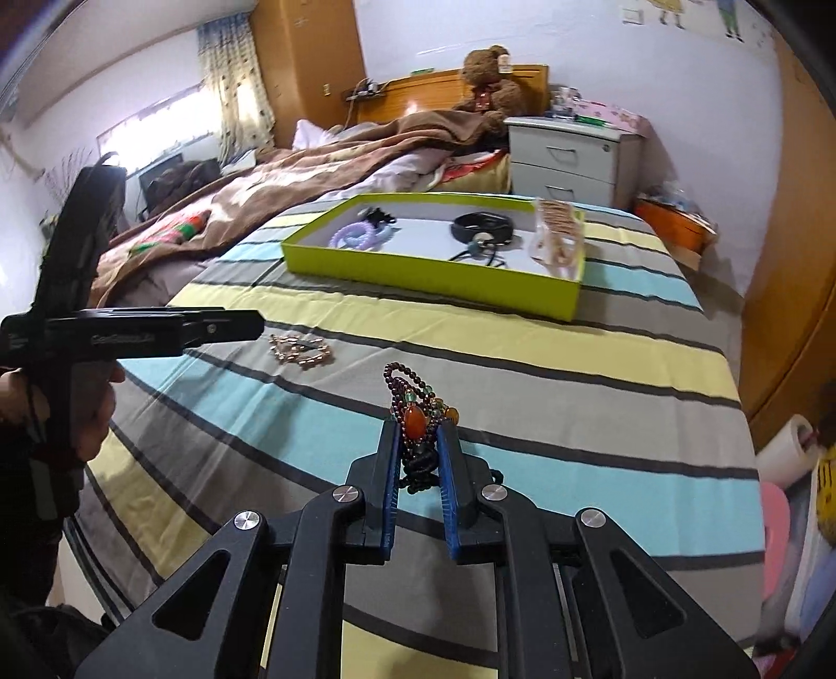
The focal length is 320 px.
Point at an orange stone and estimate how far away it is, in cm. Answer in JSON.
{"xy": [413, 418], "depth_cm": 12.1}
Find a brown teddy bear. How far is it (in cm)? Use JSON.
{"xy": [497, 97], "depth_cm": 90.5}
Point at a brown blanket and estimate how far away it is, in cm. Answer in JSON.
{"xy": [242, 215], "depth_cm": 68.3}
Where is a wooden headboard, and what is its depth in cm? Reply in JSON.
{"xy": [442, 88], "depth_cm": 132.7}
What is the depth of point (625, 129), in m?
0.767
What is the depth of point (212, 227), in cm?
69.8
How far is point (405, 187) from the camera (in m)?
0.811
